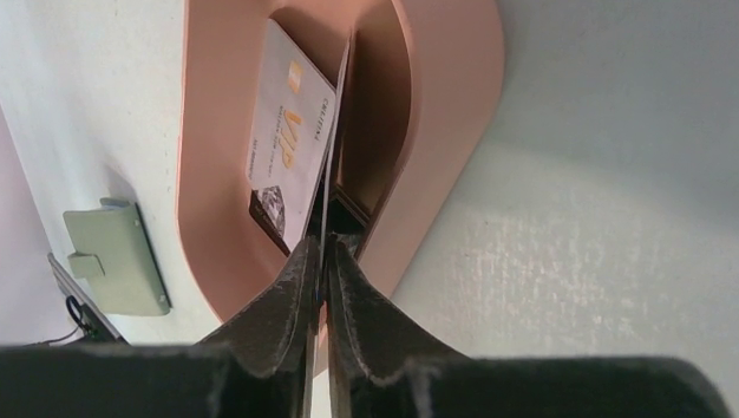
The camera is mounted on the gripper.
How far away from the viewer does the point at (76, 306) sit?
73.4 centimeters.
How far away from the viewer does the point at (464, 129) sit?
13.1 centimeters.
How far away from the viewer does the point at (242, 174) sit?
24.1 centimeters.
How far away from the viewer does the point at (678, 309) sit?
13.4 centimeters.
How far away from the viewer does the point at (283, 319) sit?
8.7 centimeters.
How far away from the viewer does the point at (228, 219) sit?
25.2 centimeters.
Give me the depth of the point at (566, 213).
14.5 centimeters.
